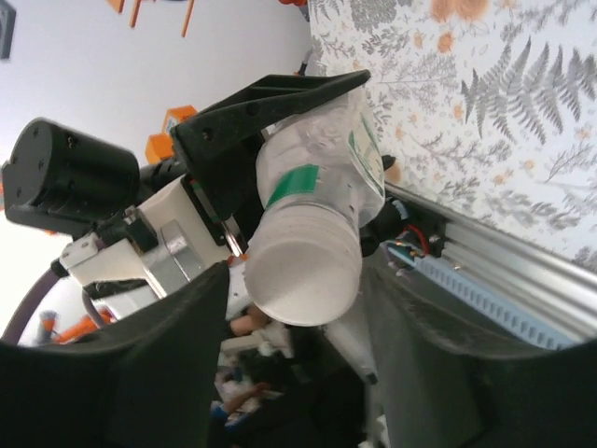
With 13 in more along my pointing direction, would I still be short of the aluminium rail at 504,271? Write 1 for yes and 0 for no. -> 0
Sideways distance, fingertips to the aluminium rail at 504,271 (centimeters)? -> right by 25.6
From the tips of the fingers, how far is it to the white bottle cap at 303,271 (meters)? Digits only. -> 0.031
